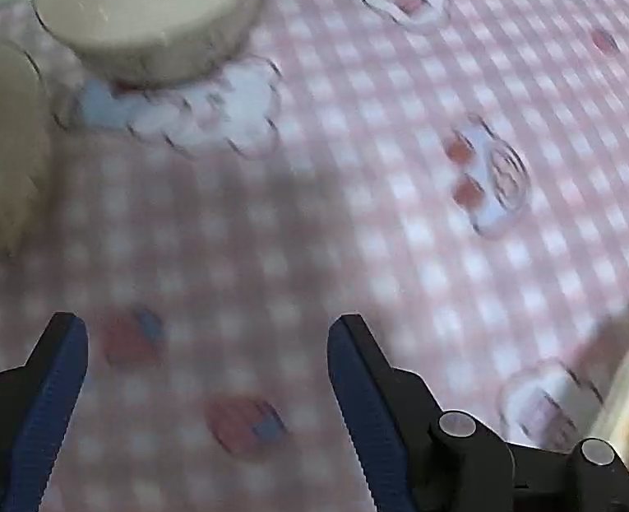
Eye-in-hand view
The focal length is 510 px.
The distance between the lens and point (205, 191) is 25 cm.
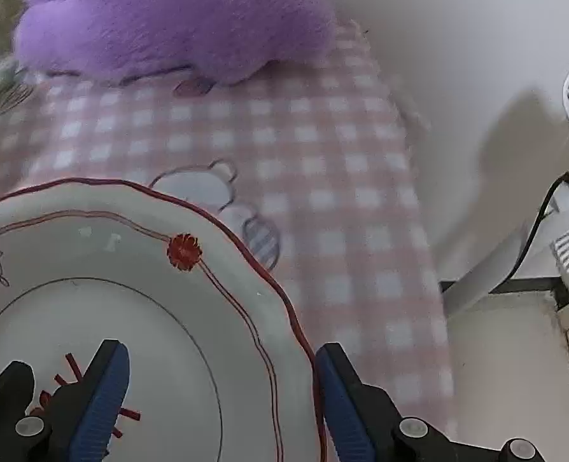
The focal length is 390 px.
The distance between the lens and point (471, 197) is 57 cm.
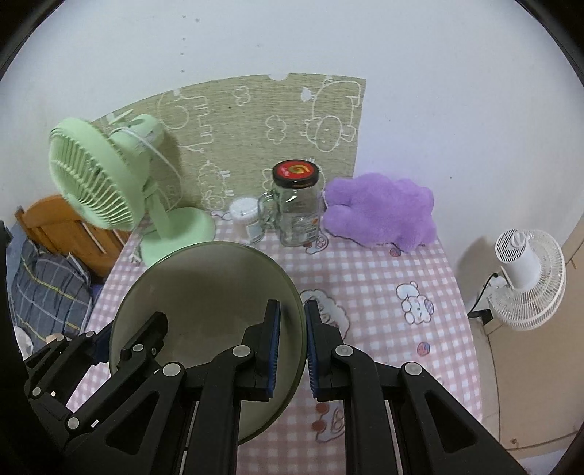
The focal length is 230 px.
The distance between the lens and point (361, 218) is 37 cm.
